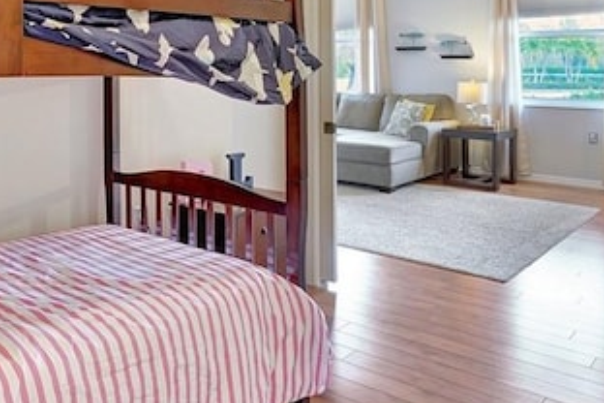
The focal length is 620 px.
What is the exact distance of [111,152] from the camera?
9.13 feet

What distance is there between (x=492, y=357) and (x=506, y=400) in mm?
355

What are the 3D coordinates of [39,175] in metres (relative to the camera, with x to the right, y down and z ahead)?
(-1.11, -0.12, 2.61)

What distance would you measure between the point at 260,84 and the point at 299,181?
0.41 meters

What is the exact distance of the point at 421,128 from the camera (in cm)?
658

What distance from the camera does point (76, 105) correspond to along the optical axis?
8.86ft

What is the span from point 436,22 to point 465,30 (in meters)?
0.36

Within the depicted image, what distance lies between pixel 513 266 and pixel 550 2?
3.64 meters

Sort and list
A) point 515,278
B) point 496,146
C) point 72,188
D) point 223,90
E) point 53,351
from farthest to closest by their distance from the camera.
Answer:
point 496,146 → point 515,278 → point 72,188 → point 223,90 → point 53,351

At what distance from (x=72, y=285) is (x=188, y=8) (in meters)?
0.89

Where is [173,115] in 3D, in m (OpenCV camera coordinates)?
(-0.66, -0.44, 3.13)

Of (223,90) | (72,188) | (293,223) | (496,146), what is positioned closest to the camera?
(223,90)

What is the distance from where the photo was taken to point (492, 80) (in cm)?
676

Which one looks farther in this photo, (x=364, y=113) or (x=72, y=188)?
(x=364, y=113)

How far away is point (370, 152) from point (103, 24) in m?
4.80

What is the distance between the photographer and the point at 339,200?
5.86 metres

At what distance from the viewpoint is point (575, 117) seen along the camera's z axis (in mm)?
6514

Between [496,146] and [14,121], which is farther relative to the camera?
[496,146]

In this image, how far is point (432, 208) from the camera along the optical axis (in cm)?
557

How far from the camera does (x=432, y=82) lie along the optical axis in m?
7.24

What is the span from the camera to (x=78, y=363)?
1561 mm

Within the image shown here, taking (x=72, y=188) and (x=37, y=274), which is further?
(x=72, y=188)

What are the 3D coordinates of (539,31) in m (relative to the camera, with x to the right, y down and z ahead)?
(2.54, -1.83, 6.61)
